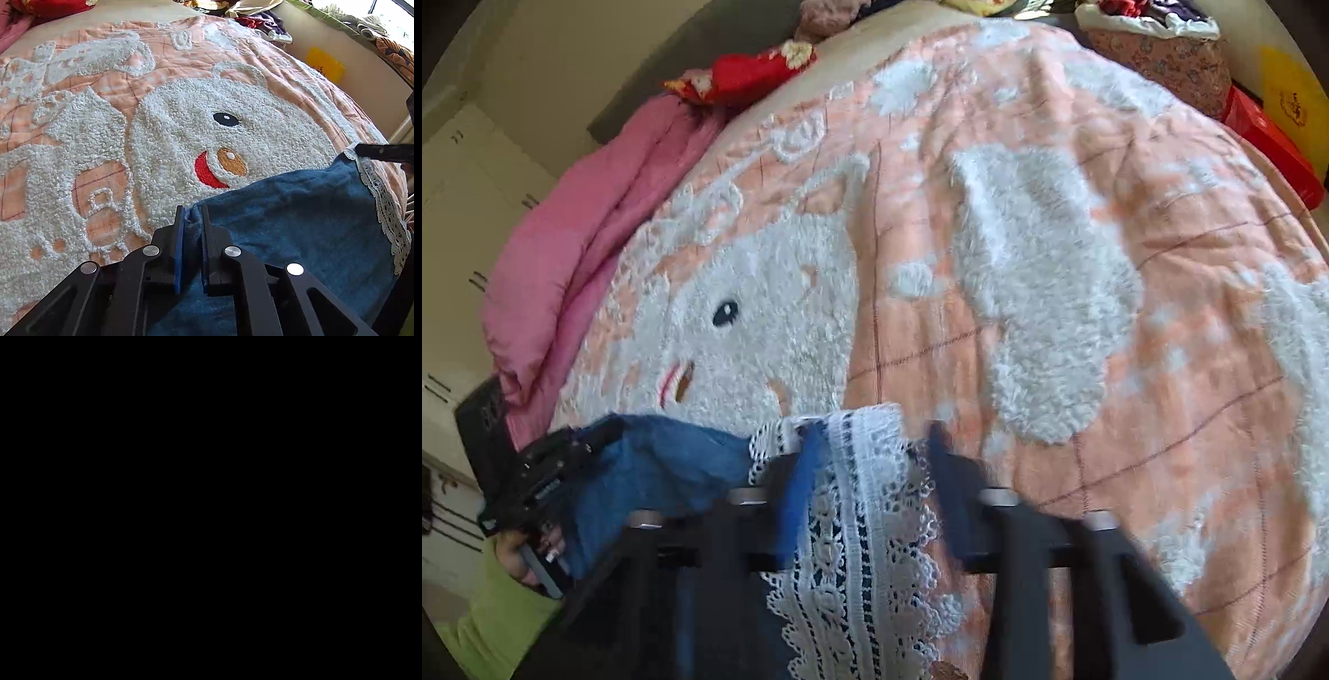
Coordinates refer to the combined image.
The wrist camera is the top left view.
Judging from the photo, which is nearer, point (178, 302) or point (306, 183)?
point (178, 302)

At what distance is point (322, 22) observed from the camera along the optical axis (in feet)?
3.53

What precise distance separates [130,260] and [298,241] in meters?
0.12

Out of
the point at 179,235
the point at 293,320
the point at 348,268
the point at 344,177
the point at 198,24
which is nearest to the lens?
the point at 293,320

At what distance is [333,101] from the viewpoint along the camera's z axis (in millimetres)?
344

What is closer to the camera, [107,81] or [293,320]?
[293,320]

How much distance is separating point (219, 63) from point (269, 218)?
11.11 inches

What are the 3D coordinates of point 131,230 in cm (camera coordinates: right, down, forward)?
(-5.2, 4.4, 12.8)

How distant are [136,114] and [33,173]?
11.9cm

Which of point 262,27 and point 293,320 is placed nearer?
point 293,320

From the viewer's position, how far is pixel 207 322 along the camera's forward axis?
87mm

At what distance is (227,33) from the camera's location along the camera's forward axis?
45.7cm

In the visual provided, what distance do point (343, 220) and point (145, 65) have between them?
0.31 meters

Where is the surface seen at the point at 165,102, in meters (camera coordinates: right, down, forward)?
(-0.045, -0.074, 0.215)

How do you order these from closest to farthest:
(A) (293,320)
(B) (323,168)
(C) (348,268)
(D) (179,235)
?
(A) (293,320) < (D) (179,235) < (C) (348,268) < (B) (323,168)

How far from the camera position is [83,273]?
0.06 m

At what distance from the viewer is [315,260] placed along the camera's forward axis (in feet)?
0.42

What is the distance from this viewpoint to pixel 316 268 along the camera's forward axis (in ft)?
0.41

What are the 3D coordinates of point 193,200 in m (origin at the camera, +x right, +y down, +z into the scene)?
(-0.010, 0.025, 0.154)

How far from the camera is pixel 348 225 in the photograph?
15.1 cm

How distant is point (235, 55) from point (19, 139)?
38.5 centimetres

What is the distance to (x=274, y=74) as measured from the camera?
1.099 ft

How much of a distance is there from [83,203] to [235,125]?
174mm
